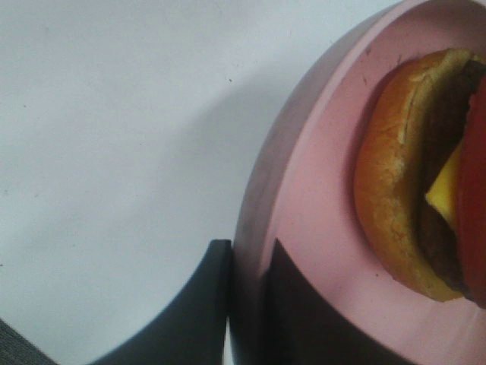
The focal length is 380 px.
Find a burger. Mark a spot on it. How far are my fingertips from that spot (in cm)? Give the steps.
Where the fingertips would meet: pixel (243, 266), depth ≈ 12.0 cm
Burger: pixel (419, 184), depth ≈ 13.3 cm
Forward = object depth − fingertip depth = 13.3 − 12.0 = 1.3 cm
Right of the fingertips ≈ 6.1 cm
Down from the fingertips ≈ -2.6 cm
Total distance = √(forward² + right² + down²) = √(1.3² + 6.1² + (-2.6)²) = 6.8 cm
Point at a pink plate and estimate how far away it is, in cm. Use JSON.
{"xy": [298, 203], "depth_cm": 13.2}
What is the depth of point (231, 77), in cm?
29.3
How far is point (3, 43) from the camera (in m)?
0.198
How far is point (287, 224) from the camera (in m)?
0.130
